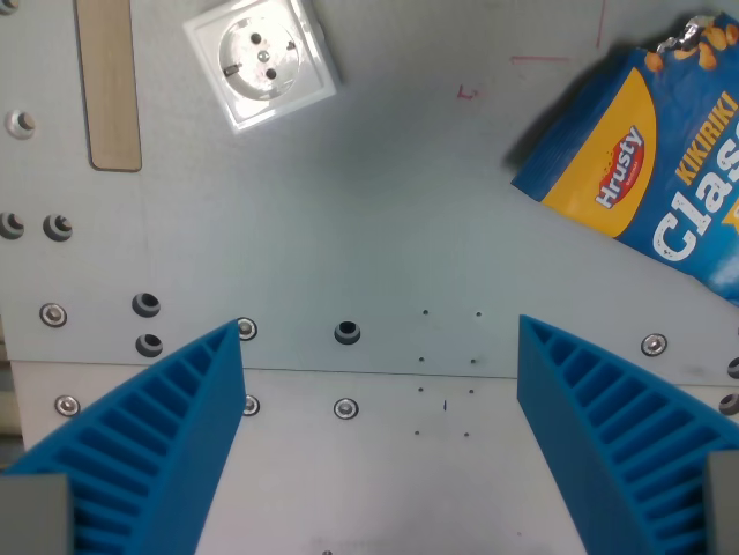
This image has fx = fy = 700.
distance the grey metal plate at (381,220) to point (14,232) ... 0.29 m
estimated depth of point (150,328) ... 0.61 m
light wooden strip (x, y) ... (112,81)
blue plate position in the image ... no blue plate in this image
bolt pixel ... (346,333)
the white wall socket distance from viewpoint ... 0.47 m
